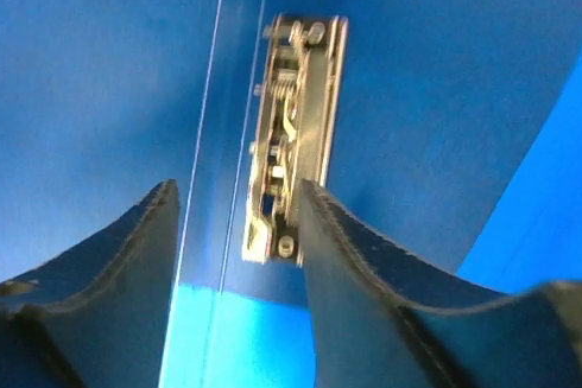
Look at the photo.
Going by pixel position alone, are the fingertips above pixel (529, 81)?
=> no
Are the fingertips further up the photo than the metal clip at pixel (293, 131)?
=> no
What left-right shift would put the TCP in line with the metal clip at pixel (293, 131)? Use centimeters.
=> 2.2 centimeters right
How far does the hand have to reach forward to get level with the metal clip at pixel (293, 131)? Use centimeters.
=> approximately 5.0 centimeters
